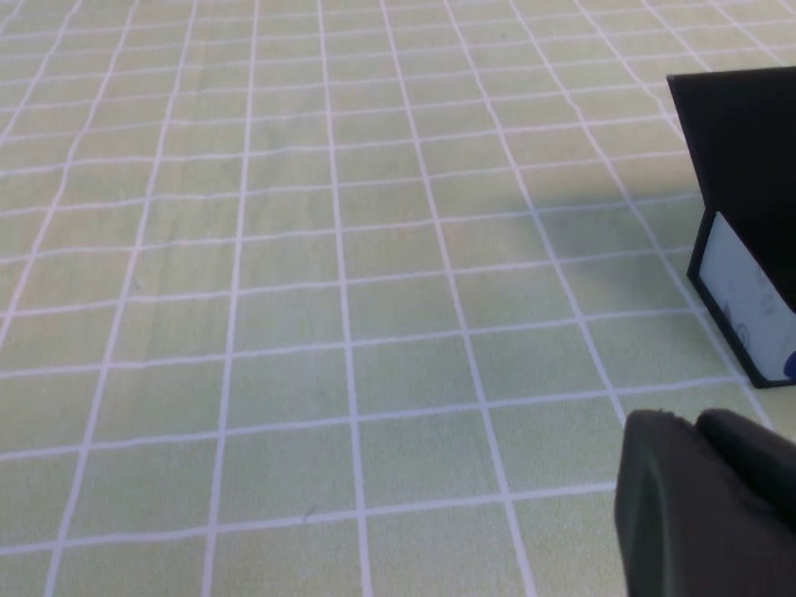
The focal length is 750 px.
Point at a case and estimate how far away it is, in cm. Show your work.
Pixel: (746, 163)
Opposite edges: (731, 72), (754, 384)
Apparent size = √((754 - 731)² + (384 - 72)²) = 313 px
Real size ≈ 12.1 cm
Distance from the camera = focal length · real size / apparent size = 750 · 12.1 / 313 = 29.0 cm
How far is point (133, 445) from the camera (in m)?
0.282
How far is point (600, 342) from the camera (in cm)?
30.7
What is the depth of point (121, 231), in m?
0.383
